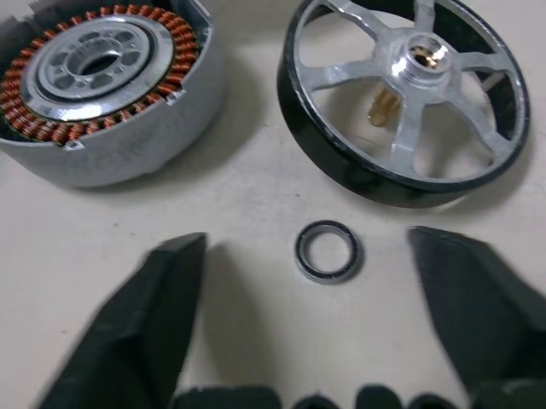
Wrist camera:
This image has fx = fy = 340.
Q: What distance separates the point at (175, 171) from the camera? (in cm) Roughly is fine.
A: about 13 centimetres
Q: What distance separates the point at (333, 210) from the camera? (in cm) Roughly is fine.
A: about 12 centimetres
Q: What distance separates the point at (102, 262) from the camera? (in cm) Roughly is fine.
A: about 11 centimetres
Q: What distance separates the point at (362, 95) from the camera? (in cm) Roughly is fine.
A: about 14 centimetres
